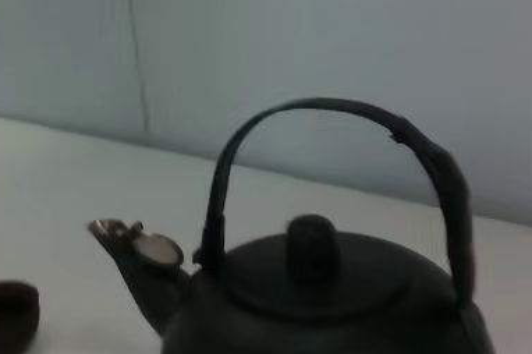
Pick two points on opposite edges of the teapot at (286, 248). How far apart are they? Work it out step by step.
True size ≈ 16.7 cm
Edges: (105, 248), (472, 248)
Apparent size = 472 − 105 = 367 px
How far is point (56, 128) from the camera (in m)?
0.938
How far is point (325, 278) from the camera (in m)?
0.340
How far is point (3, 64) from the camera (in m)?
0.986
